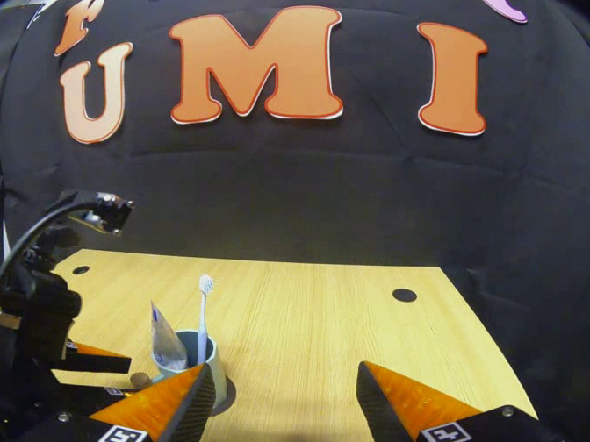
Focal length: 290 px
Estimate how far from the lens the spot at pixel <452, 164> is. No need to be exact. About 521 mm from the camera.
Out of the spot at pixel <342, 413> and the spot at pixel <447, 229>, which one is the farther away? The spot at pixel <447, 229> is further.
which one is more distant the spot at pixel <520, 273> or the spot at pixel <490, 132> That's the spot at pixel <520, 273>.
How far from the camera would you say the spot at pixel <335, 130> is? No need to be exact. About 525 mm.
